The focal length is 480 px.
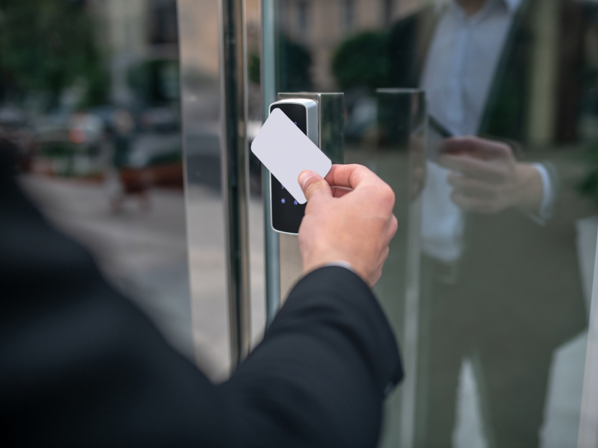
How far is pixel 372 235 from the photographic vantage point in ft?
1.81

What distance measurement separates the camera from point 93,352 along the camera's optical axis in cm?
33

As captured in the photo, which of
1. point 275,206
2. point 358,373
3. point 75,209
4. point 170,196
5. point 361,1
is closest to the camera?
point 358,373

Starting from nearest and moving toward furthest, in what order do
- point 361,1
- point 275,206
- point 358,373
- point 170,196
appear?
point 358,373
point 275,206
point 361,1
point 170,196

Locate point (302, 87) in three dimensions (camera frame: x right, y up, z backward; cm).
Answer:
(1, 29, -103)

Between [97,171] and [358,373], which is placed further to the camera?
[97,171]

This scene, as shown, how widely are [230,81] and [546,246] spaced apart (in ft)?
2.44

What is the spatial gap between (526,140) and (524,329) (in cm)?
40

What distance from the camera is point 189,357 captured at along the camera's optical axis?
409 mm

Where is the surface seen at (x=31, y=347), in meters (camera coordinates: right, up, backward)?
(-0.18, -0.08, -0.32)

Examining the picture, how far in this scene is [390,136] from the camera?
1.04 metres

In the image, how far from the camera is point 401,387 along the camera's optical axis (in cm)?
125

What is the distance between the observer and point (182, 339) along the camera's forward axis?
142 cm

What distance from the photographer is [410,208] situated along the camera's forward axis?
1.09 metres

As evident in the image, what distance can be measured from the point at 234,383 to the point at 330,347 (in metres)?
0.09

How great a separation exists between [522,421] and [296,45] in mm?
994

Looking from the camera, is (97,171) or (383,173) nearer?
(383,173)

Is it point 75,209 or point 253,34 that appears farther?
point 75,209

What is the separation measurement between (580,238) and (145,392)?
2.74 feet

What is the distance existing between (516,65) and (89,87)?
6249mm

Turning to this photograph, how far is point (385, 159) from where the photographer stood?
3.49 feet

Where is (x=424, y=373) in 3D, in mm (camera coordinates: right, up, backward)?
(320, -382, -1208)

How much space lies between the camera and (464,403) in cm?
120
